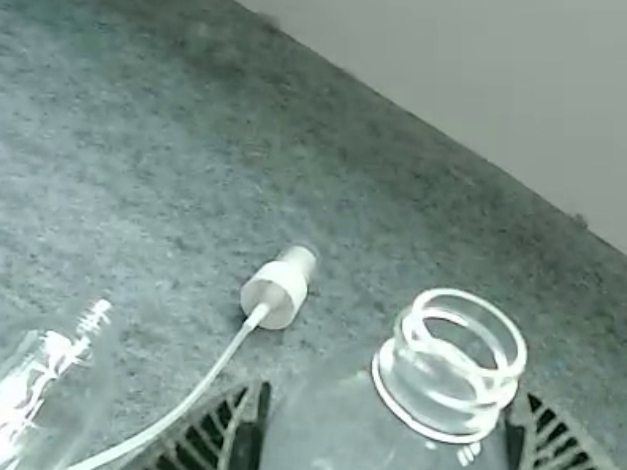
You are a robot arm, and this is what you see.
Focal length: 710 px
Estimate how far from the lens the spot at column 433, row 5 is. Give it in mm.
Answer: approximately 447 mm
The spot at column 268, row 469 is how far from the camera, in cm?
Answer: approximately 11.9 cm
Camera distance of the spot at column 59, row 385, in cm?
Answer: approximately 23.2 cm
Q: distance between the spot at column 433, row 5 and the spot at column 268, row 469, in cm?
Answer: approximately 38.4 cm
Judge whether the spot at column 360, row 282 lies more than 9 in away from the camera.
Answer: yes
